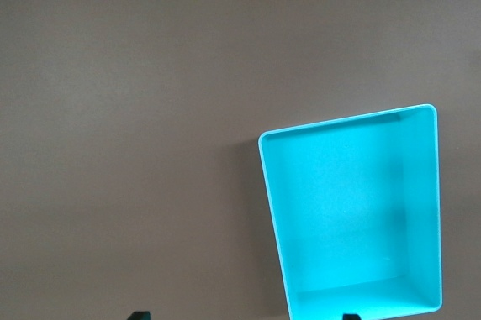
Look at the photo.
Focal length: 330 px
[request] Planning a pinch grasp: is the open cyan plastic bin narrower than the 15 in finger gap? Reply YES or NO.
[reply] YES
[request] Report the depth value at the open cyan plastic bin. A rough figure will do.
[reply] about 23 in
